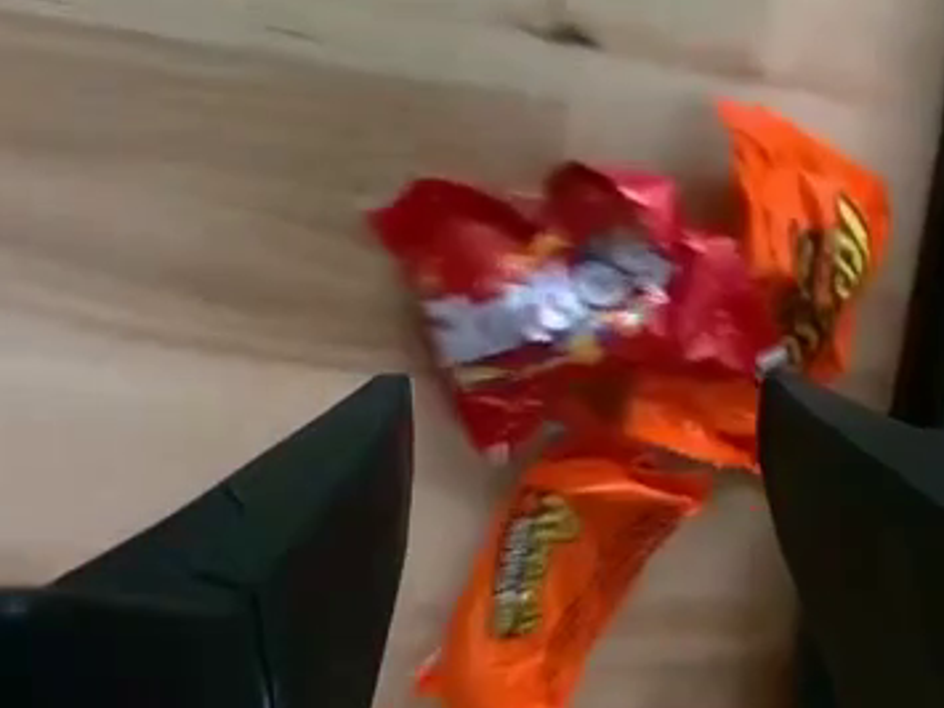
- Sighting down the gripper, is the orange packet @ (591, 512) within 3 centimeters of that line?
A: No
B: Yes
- A
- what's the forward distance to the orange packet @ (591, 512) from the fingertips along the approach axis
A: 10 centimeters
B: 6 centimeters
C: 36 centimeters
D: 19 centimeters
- B
